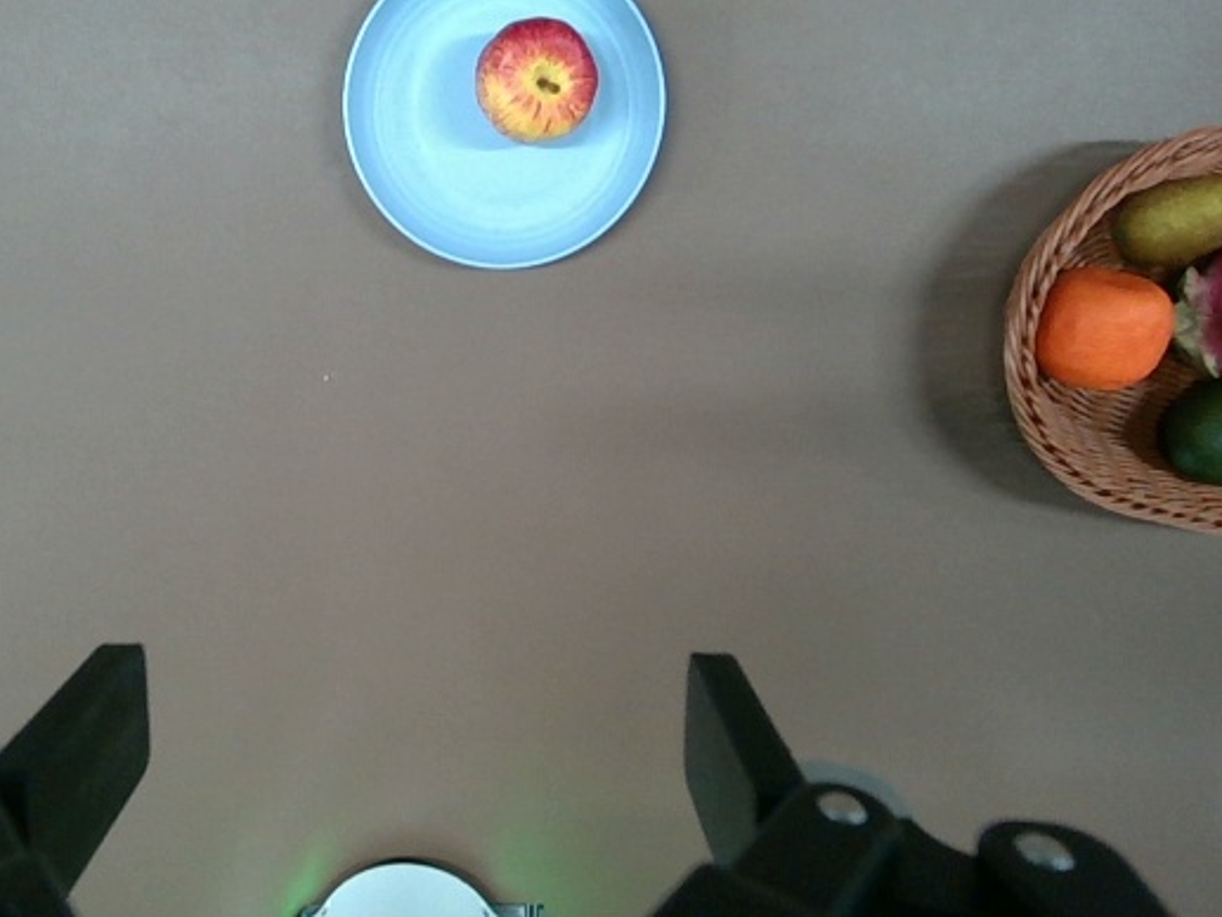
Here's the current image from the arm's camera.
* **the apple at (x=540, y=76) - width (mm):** 68
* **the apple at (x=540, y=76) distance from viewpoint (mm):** 525
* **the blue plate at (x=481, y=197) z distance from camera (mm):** 594
